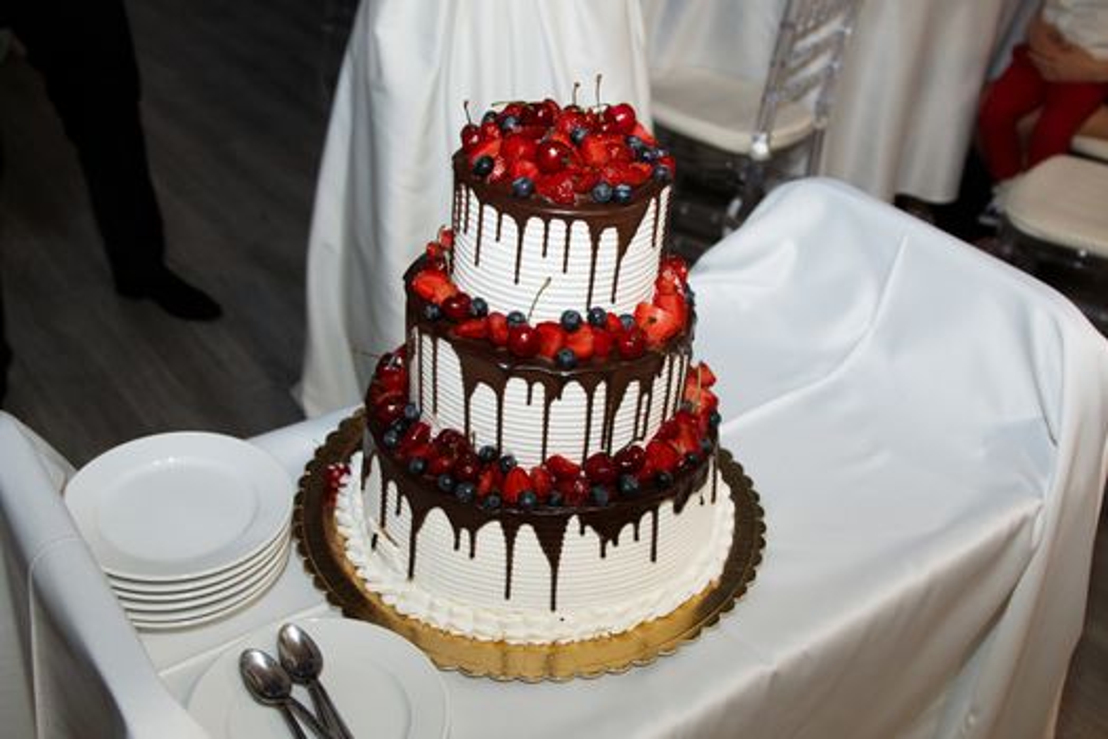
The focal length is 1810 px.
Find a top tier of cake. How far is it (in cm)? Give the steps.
Location: (560, 210)
Endpoints: (454, 233), (667, 184)
Span in pixels = sqrt((667 - 454)^2 + (233 - 184)^2) = 219 px
Actual span ≈ 17.7 cm
Distance = focal length * actual span / span in pixels = 1810 * 17.7 / 219 = 146.3 cm
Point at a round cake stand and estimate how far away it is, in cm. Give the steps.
Location: (501, 653)
Endpoints: (302, 556), (724, 611)
Span in pixels = sqrt((724 - 302)^2 + (611 - 556)^2) = 426 px
Actual span ≈ 36.2 cm
Distance = focal length * actual span / span in pixels = 1810 * 36.2 / 426 = 153.8 cm
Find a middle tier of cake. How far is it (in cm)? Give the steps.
Location: (543, 395)
Endpoints: (412, 383), (678, 408)
Span in pixels = sqrt((678 - 412)^2 + (408 - 383)^2) = 267 px
Actual span ≈ 22.1 cm
Distance = focal length * actual span / span in pixels = 1810 * 22.1 / 267 = 149.8 cm
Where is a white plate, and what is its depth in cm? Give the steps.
Location: (180, 505)
Endpoints: (74, 516), (292, 493)
Span in pixels = sqrt((292 - 74)^2 + (516 - 493)^2) = 219 px
Actual span ≈ 18.8 cm
Distance = focal length * actual span / span in pixels = 1810 * 18.8 / 219 = 155.4 cm
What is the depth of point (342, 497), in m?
1.643
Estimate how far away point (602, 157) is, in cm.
146.4
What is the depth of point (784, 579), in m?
1.606
